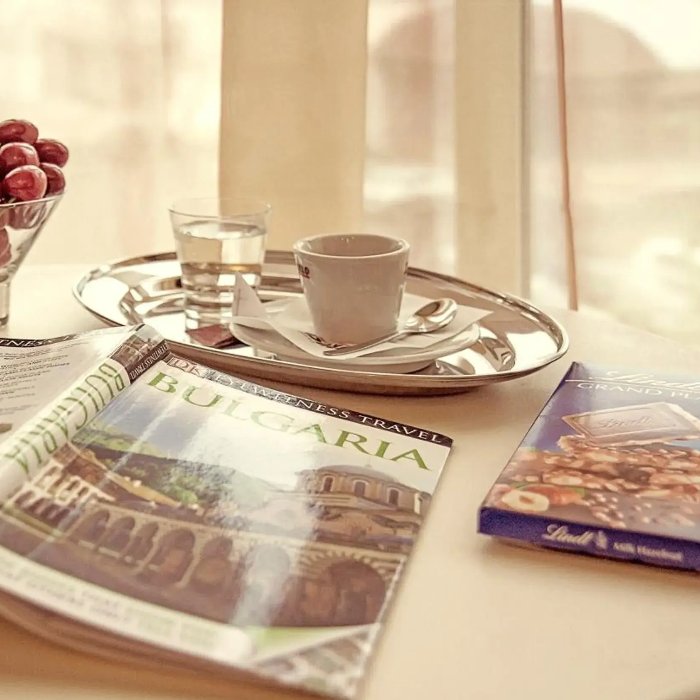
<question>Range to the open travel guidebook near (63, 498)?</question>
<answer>Approximately 59.9 cm</answer>
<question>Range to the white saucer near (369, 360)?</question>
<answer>Approximately 75.9 cm</answer>
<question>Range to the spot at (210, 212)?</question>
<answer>Approximately 87.9 cm</answer>
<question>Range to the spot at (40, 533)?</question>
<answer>Approximately 57.4 cm</answer>
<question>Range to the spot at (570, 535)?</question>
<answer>Approximately 60.3 cm</answer>
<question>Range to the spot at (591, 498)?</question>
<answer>Approximately 61.7 cm</answer>
